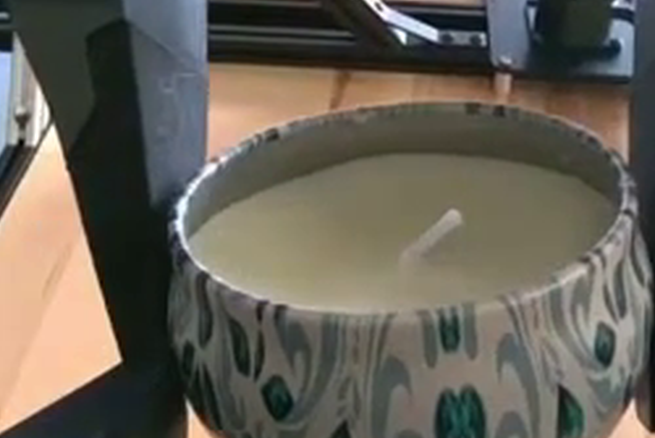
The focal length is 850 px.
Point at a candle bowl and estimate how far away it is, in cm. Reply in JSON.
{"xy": [412, 415], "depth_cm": 8.8}
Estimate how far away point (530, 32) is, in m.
0.628
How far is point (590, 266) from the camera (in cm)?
9.2
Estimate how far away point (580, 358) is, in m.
0.093
